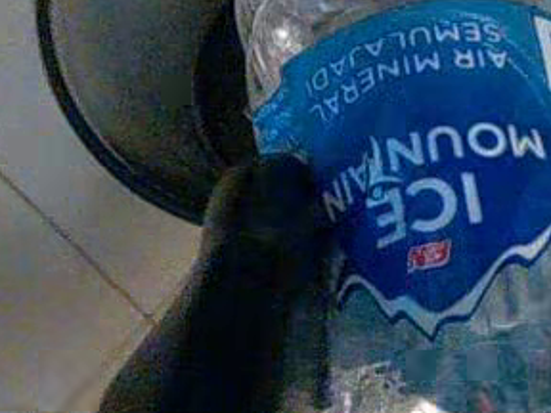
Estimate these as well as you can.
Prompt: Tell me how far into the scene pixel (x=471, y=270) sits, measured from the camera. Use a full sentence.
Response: From the lens, pixel (x=471, y=270) is about 80mm away.

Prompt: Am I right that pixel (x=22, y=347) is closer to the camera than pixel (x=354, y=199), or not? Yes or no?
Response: No

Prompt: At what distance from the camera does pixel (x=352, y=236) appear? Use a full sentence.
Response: The camera sees pixel (x=352, y=236) at a depth of 89mm.

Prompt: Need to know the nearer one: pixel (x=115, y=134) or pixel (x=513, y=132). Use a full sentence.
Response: From the camera's viewpoint, the closer of pixel (x=115, y=134) and pixel (x=513, y=132) is pixel (x=513, y=132).

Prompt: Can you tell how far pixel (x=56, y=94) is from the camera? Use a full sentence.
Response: Pixel (x=56, y=94) lies at roughly 398mm from the camera.

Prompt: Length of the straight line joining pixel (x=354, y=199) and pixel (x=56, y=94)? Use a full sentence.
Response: The straight-line distance between pixel (x=354, y=199) and pixel (x=56, y=94) is 334mm.

